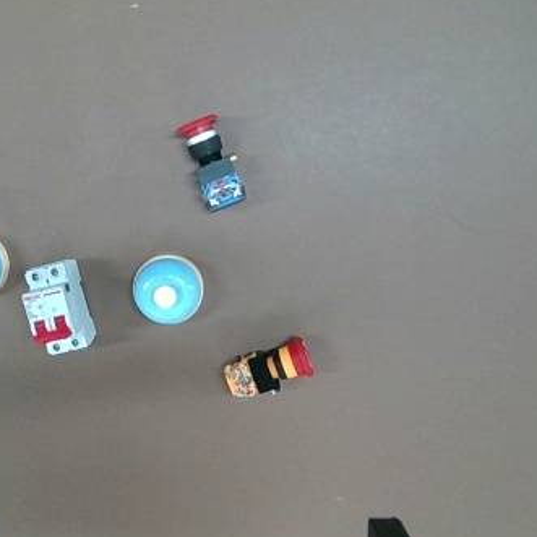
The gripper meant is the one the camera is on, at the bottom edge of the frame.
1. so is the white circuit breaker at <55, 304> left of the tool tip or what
yes
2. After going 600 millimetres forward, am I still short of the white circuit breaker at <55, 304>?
no
